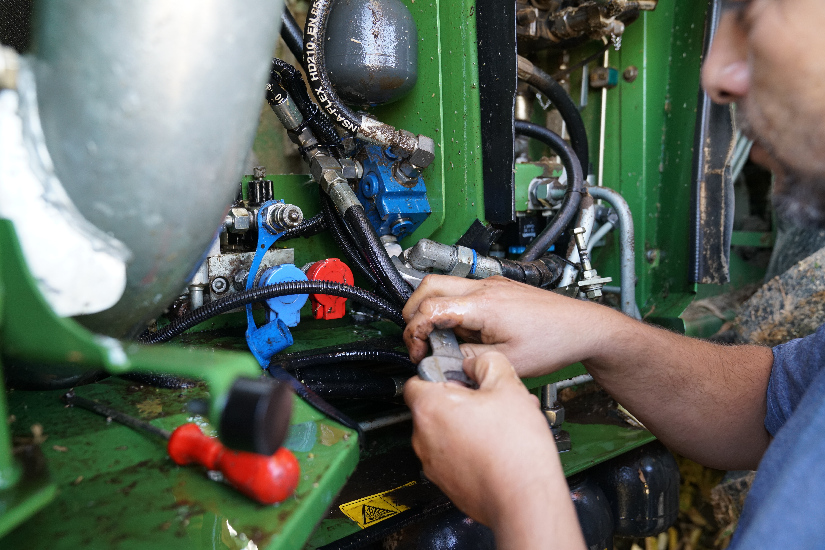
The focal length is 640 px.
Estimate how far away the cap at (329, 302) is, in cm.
63.4
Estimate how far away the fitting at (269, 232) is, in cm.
63.2
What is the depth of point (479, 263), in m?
0.65
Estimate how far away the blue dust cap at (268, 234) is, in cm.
63.2
